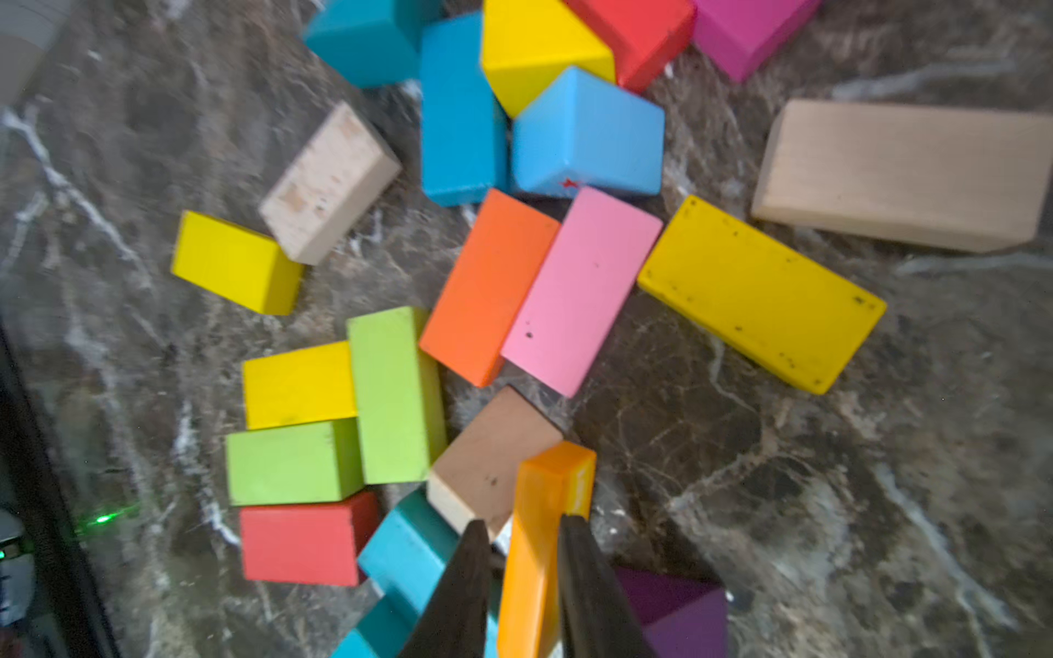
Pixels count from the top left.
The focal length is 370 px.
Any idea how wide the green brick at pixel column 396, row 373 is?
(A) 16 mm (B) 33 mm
(B) 33 mm
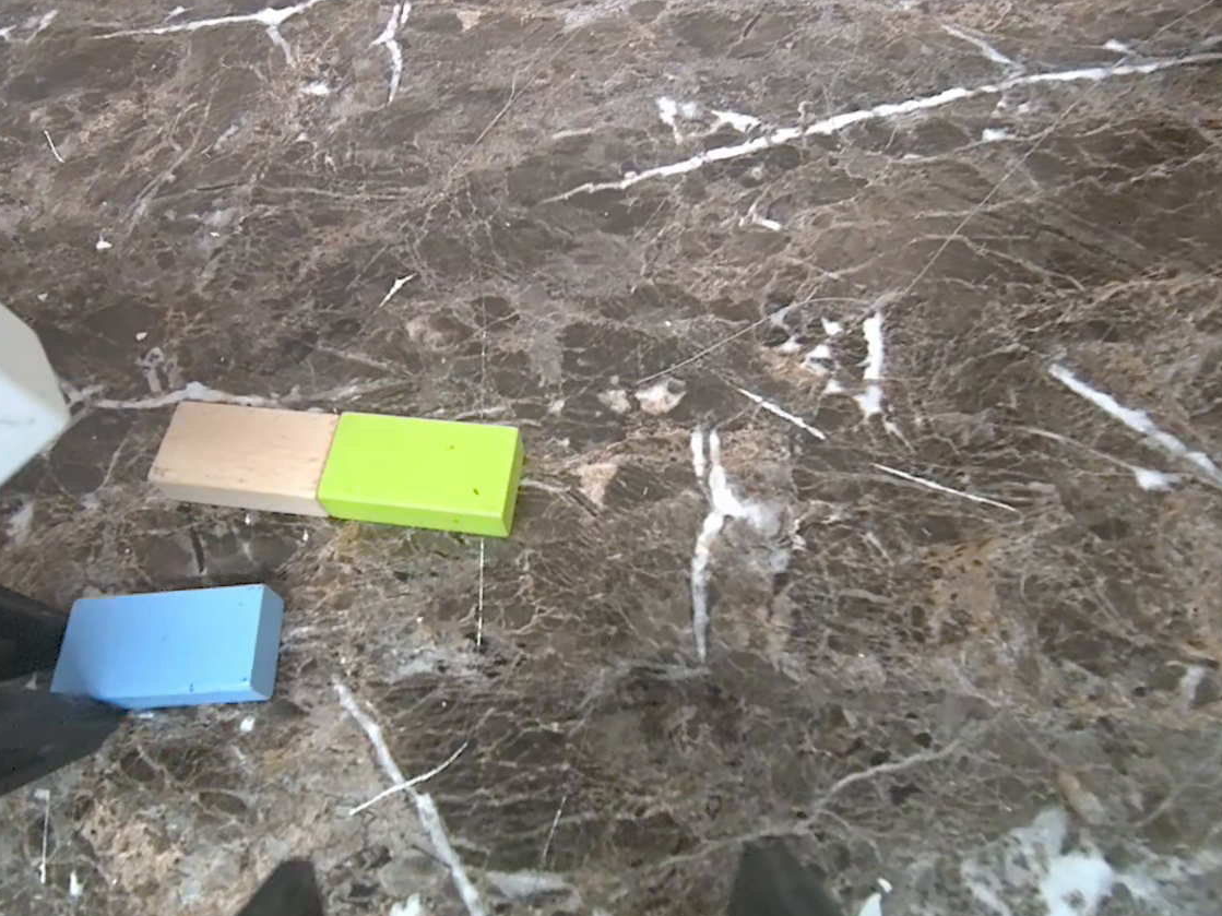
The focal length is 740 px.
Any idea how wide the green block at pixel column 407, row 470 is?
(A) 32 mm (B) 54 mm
(A) 32 mm
